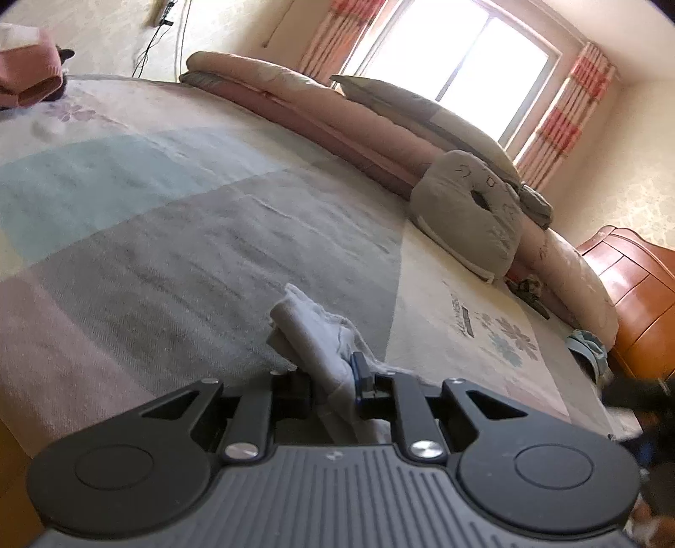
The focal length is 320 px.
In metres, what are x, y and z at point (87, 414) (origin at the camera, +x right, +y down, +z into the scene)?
(-0.111, 0.059, 0.100)

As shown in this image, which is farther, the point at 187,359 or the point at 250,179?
the point at 250,179

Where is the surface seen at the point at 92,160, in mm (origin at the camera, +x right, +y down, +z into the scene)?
(-256, -131, 241)

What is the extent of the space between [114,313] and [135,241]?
7.3cm

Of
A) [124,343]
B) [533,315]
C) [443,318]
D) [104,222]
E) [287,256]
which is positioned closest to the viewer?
[124,343]

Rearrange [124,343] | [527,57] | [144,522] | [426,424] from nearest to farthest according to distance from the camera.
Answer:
[144,522]
[426,424]
[124,343]
[527,57]

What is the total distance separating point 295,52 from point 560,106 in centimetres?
221.6

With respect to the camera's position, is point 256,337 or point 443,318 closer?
point 256,337

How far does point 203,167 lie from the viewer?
355 mm

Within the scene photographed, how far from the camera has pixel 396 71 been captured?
7.147 feet

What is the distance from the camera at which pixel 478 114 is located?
7.149 feet

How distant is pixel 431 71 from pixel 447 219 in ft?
7.469

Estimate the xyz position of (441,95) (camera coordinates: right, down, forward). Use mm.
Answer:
(888, -1568, 2173)

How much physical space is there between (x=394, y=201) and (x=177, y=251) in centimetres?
64.5

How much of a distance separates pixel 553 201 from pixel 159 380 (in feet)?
9.491

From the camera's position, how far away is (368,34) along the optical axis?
191.9 centimetres

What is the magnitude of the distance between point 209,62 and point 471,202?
3.147 feet

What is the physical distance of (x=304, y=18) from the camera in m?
1.846

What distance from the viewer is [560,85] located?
5.620 feet

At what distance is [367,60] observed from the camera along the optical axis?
2.129 m

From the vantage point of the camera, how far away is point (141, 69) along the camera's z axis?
108.8 cm

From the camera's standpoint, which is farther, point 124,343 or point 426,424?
point 124,343

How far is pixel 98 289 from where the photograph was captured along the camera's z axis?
0.152 m
